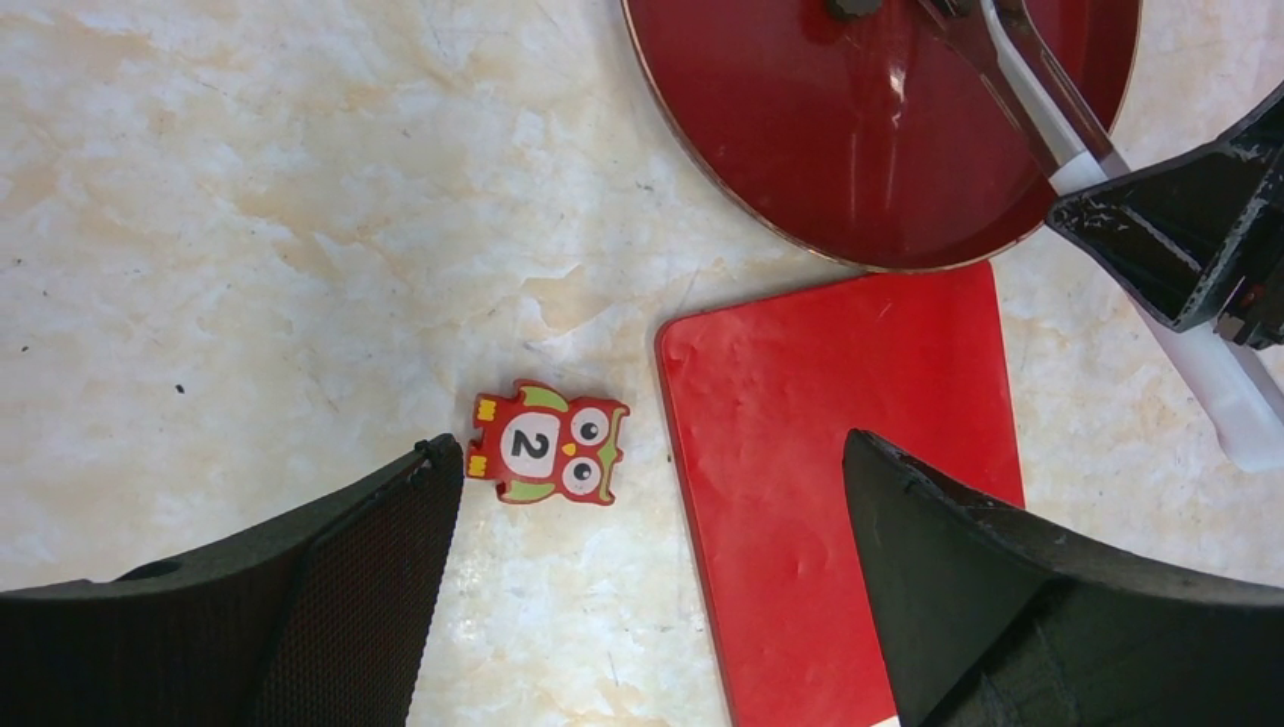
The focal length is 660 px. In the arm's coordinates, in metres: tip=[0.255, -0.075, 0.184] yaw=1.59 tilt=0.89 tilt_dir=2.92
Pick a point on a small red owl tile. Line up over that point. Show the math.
Small red owl tile: at (545, 450)
Where the gripper would land: (556, 400)
Error right in the picture ≈ -0.004 m
Error up in the picture ≈ -0.023 m
Picture right, in the arm's axes = (cos(yaw), sin(yaw)) = (cos(1.59), sin(1.59)) = (-0.019, 1.000)
Picture up, in the arm's axes = (-sin(yaw), cos(yaw)) = (-1.000, -0.019)
Move = error right × picture right + error up × picture up = -0.004 × (-0.019, 1.000) + (-0.023) × (-1.000, -0.019) = (0.023, -0.004) m
Goal = tip + move = (0.255, -0.075) + (0.023, -0.004) = (0.278, -0.079) m
Length of the move = √(0.023² + (-0.004)²) = 0.023 m
Lined up already (within 0.02 m)? 0.023 ≥ 0.02, so no
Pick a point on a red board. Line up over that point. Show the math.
Red board: at (871, 352)
Where the gripper would land: (556, 400)
Error right in the picture ≈ 0.170 m
Error up in the picture ≈ 0.022 m
Picture right, in the arm's axes = (cos(yaw), sin(yaw)) = (cos(1.59), sin(1.59)) = (-0.019, 1.000)
Picture up, in the arm's axes = (-sin(yaw), cos(yaw)) = (-1.000, -0.019)
Move = error right × picture right + error up × picture up = 0.170 × (-0.019, 1.000) + 0.022 × (-1.000, -0.019) = (-0.025, 0.170) m
Goal = tip + move = (0.255, -0.075) + (-0.025, 0.170) = (0.230, 0.095) m
Length of the move = √((-0.025)² + 0.170²) = 0.172 m
Lined up already (within 0.02 m)? 0.172 ≥ 0.02, so no
